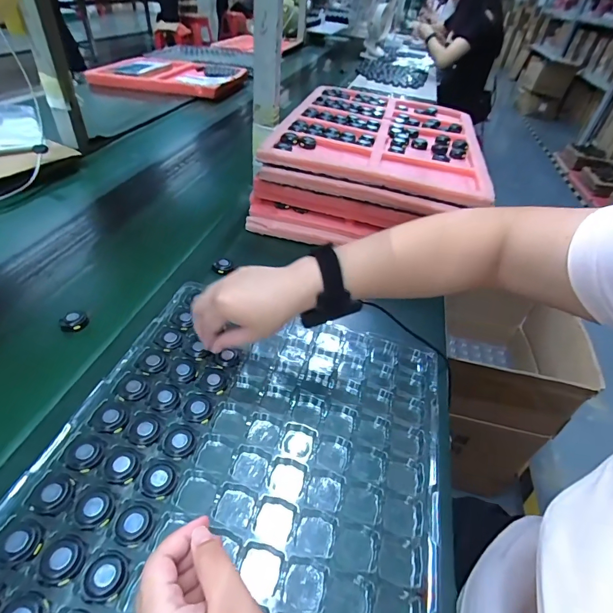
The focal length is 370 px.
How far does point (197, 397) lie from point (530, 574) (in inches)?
14.25

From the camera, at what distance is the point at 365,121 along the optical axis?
79.4 centimetres

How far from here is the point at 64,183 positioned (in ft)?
2.591

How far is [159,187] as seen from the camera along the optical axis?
0.829 metres

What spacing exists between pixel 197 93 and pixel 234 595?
1.514m

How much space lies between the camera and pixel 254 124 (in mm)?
728

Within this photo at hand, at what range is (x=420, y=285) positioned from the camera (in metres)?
0.391

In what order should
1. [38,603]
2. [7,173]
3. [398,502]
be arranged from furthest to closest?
[7,173] > [398,502] > [38,603]

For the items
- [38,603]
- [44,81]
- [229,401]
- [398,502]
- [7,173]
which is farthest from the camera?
[44,81]

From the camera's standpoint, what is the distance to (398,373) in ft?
1.532

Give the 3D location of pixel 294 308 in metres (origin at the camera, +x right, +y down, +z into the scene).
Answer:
(-0.012, 0.002, 0.373)

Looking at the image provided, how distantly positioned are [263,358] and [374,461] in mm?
174

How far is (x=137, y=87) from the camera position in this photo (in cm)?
138.3

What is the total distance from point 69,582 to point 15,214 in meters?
0.708

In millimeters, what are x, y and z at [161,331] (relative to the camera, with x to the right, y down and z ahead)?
(-177, 31, 457)

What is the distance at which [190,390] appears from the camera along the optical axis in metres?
0.403

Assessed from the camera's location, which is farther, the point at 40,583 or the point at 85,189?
the point at 85,189

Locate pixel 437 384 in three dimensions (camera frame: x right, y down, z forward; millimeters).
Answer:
(158, 94, 451)

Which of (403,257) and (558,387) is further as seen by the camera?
(558,387)

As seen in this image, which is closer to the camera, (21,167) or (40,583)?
(40,583)

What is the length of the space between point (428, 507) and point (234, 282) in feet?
0.935

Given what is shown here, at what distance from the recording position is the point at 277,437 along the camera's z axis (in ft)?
1.275

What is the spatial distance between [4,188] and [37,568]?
27.55 inches
